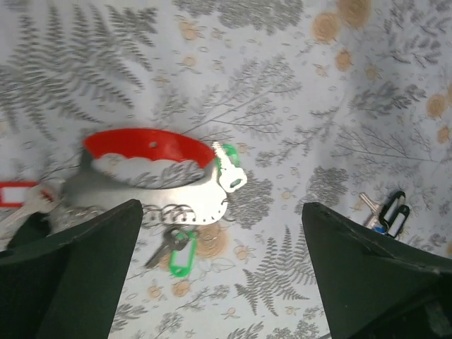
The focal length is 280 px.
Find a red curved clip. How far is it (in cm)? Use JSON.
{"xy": [154, 145], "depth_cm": 25.6}
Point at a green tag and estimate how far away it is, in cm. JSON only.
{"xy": [181, 263], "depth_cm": 28.1}
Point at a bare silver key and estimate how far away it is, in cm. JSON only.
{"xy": [171, 244], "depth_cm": 27.5}
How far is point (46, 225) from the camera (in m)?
0.24
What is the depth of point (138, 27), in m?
0.24
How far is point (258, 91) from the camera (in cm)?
27.4
